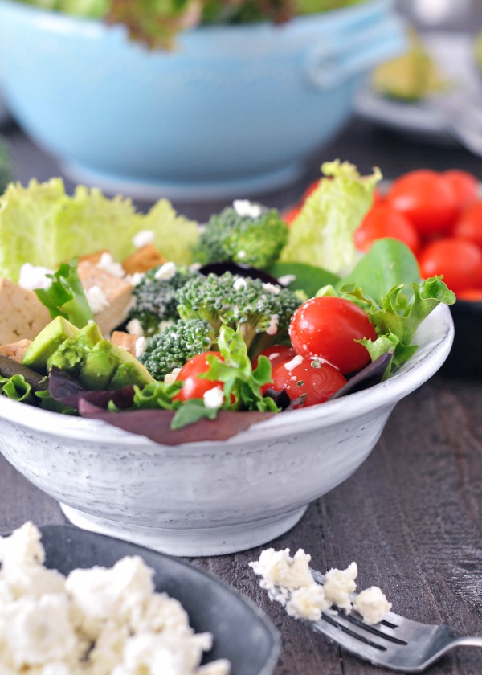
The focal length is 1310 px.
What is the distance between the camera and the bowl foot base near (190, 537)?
Approx. 41.7 cm

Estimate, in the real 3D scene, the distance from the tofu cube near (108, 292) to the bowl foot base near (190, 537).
Approx. 9.3 cm

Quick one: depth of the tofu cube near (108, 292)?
Approx. 45.6 cm

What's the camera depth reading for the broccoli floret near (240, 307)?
Approx. 43.1 cm

